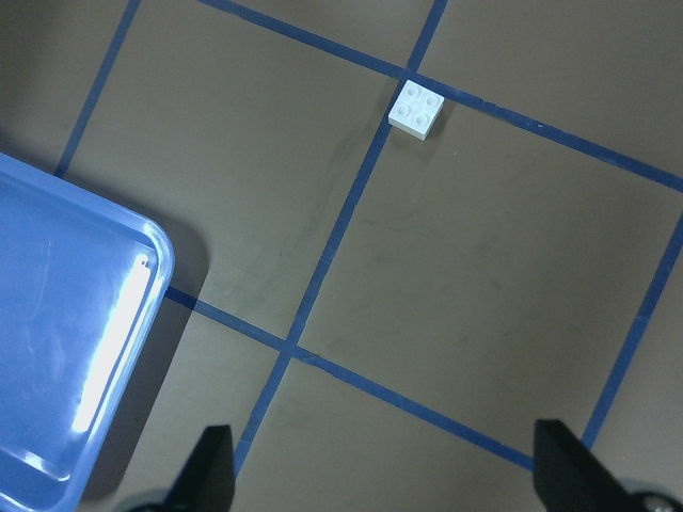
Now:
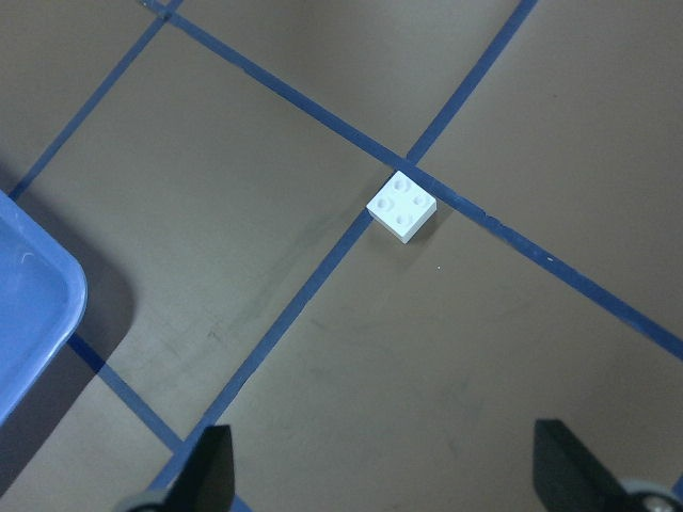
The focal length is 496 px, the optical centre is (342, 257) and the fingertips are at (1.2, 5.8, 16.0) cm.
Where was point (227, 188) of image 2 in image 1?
[258, 128]
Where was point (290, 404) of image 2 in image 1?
[364, 289]
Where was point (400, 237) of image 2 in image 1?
[420, 135]
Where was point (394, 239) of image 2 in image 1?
[413, 139]
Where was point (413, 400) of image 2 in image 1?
[458, 260]
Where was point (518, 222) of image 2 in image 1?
[510, 102]
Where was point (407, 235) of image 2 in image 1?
[426, 132]
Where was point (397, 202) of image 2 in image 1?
[413, 106]
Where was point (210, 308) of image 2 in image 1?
[274, 233]
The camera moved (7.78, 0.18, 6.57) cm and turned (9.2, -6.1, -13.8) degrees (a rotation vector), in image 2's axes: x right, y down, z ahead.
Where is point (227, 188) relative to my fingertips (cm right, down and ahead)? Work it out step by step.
Same point in image 1: (258, 128)
Lens distortion: small
Corrected for the turn = (258, 128) rotated by (-9.2, 6.1, 13.8) degrees = (335, 201)
Disparity in x = 335 - 227 = 108 px
Pixels from centre = 335 - 342 = -7 px
Depth = (focal length * move right - pixels from centre * move ahead) / disparity = (496 * 7.78 - (-7) * 6.57) / 108 = (3858.88 - (-45.99)) / 108 = 3904.87 / 108 = 36.2 cm
Right of the camera = (x - centre x) * depth / focal length = (227 - 342) * 36.2 / 496 = -8.4 cm
Down from the camera = (y - centre y) * depth / focal length = (188 - 257) * 36.2 / 496 = -5.0 cm
From the fingertips = (right, down, depth) - fingertips = (-8.4, -5.0, 36.2) - (1.2, 5.8, 16.0) = (-9.6, -10.8, 20.2) cm
Is that point where the fingertips would close? no
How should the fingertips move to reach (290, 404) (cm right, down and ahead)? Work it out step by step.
Same point in image 1: (364, 289)
Lens distortion: small
Corrected for the turn = (364, 289) rotated by (-9.2, 6.1, 13.8) degrees = (400, 382)
Disparity in x = 400 - 290 = 110 px
Pixels from centre = 400 - 342 = 58 px
Depth = (focal length * move right - pixels from centre * move ahead) / disparity = (496 * 7.78 - 58 * 6.57) / 110 = (3858.88 - 381.06) / 110 = 3477.82 / 110 = 31.6 cm
Right of the camera = (x - centre x) * depth / focal length = (290 - 342) * 31.6 / 496 = -3.3 cm
Down from the camera = (y - centre y) * depth / focal length = (404 - 257) * 31.6 / 496 = 9.4 cm
From the fingertips = (right, down, depth) - fingertips = (-3.3, 9.4, 31.6) - (1.2, 5.8, 16.0) = (-4.5, 3.6, 15.6) cm
Is that point where the fingertips would close? no
